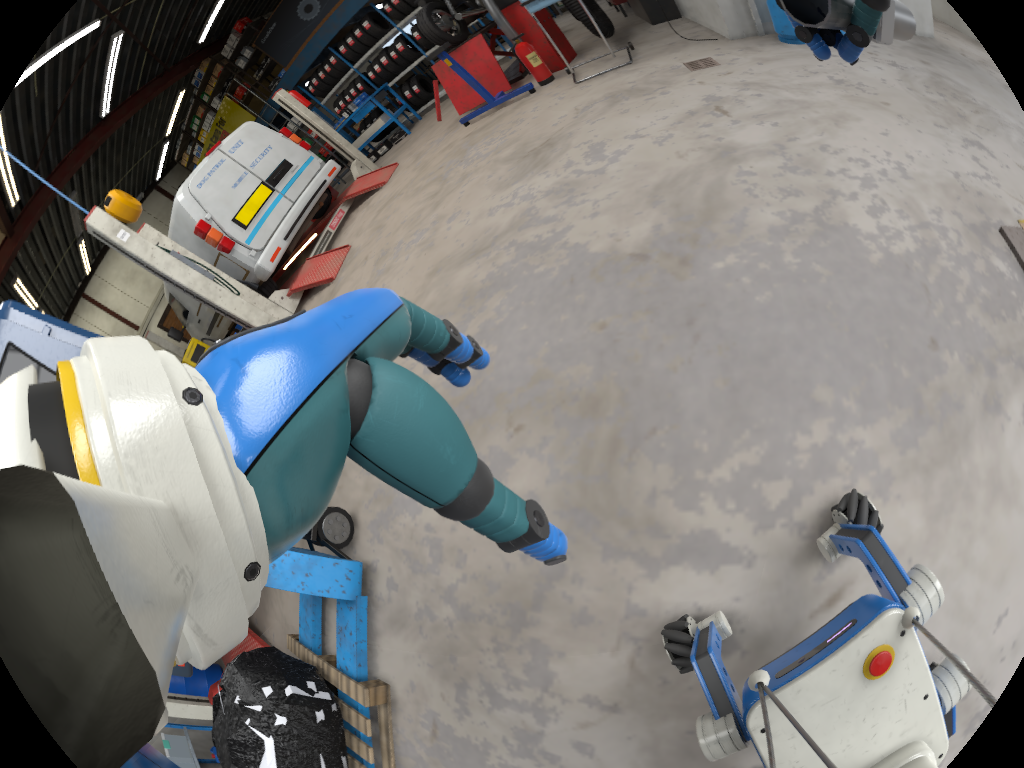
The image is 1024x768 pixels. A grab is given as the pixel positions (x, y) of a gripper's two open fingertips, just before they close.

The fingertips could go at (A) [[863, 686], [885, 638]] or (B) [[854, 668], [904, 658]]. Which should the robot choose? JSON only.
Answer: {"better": "A", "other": "blocked"}

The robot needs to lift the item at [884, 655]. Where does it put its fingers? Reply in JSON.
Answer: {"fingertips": [[868, 692], [891, 633]]}

